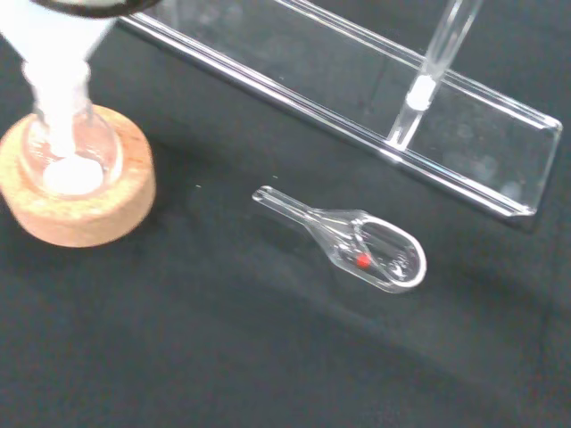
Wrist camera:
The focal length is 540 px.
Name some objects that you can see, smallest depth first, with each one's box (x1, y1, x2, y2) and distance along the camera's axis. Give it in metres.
- white funnel: [0, 0, 116, 64]; 0.216 m
- clear glass flask: [21, 61, 123, 198]; 0.280 m
- clear glass flask: [252, 185, 426, 293]; 0.313 m
- clear acrylic stand: [124, 0, 562, 218]; 0.388 m

